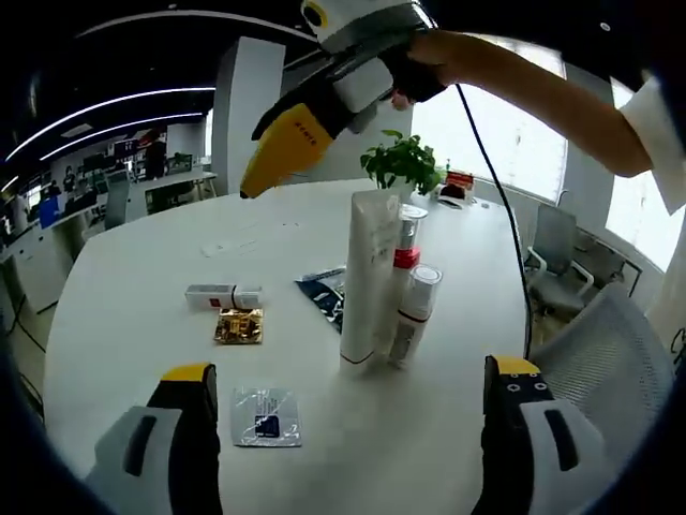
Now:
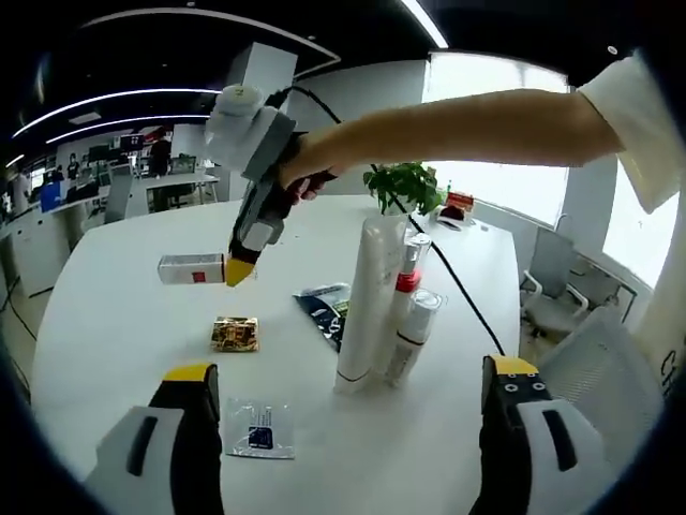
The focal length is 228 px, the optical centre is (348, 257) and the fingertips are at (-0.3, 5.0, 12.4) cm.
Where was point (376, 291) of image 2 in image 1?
[372, 267]
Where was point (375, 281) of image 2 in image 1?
[370, 257]
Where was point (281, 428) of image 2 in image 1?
[287, 416]
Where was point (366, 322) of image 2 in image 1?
[364, 300]
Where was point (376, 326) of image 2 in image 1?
[375, 304]
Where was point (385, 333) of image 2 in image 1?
[385, 311]
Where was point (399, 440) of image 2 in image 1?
[406, 422]
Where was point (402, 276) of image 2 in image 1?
[399, 252]
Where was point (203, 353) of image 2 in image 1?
[206, 346]
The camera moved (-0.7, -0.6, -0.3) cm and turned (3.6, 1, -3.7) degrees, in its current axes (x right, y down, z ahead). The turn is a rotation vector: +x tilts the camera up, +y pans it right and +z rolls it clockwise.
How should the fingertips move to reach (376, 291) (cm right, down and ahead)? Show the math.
In image 1: (372, 267)
Lens distortion: small
Without the rotation = (372, 267) rotated by (-3.6, -1, 3.7) degrees = (367, 283)
Parallax in x = 367 - 376 = -9 px, too small to triangulate
Estimated depth: about 16.0 cm
Right of the camera = (x - centre x) * depth / focal length = (376 - 348) * 16.0 / 228 = 2.0 cm
Down from the camera = (y - centre y) * depth / focal length = (291 - 257) * 16.0 / 228 = 2.4 cm
Offset = (right, down, depth) - fingertips = (2.0, 2.4, 16.0) - (-0.3, 5.0, 12.4) = (2.3, -2.6, 3.6) cm
Would the fingertips close on that exact spot? no
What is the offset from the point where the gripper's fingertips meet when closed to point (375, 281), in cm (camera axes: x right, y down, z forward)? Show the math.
In image 1: (370, 257)
Lens distortion: small
Without the rotation = (370, 257) rotated by (-3.6, -1, 3.7) degrees = (366, 273)
Parallax in x = 366 - 375 = -9 px, too small to triangulate
Estimated depth: about 15.5 cm
Right of the camera = (x - centre x) * depth / focal length = (375 - 348) * 15.5 / 228 = 1.8 cm
Down from the camera = (y - centre y) * depth / focal length = (281 - 257) * 15.5 / 228 = 1.6 cm
Offset = (right, down, depth) - fingertips = (1.8, 1.6, 15.5) - (-0.3, 5.0, 12.4) = (2.1, -3.4, 3.1) cm
Would the fingertips close on that exact spot? no
